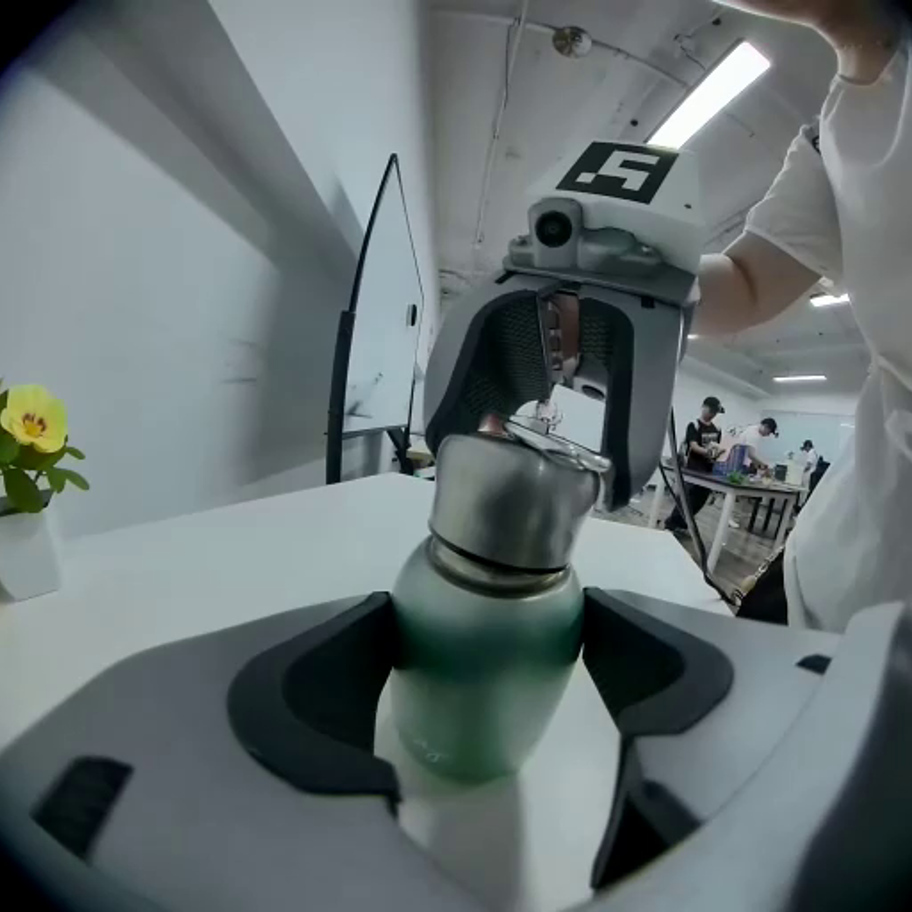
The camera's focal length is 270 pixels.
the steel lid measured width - 41 mm
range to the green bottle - 62 mm
